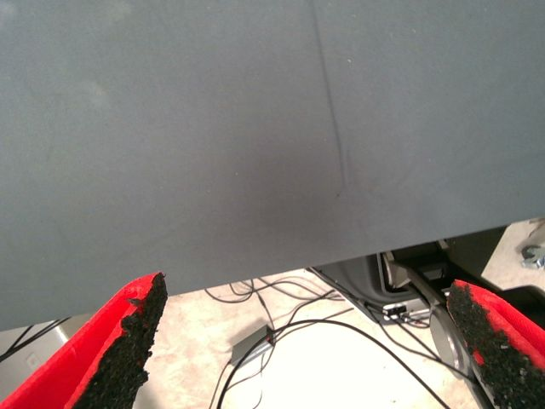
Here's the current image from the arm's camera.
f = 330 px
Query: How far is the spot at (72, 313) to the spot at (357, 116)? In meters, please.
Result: It comes to 0.339 meters.
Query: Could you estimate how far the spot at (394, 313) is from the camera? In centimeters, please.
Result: It's 106.5 centimeters away.
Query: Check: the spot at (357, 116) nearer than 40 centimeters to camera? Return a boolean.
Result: true
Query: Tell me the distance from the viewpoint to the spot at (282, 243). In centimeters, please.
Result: Looks like 31.4 centimeters.
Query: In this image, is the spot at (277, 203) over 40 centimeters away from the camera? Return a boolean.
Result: false
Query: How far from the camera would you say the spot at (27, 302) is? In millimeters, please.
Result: That's 333 millimeters.
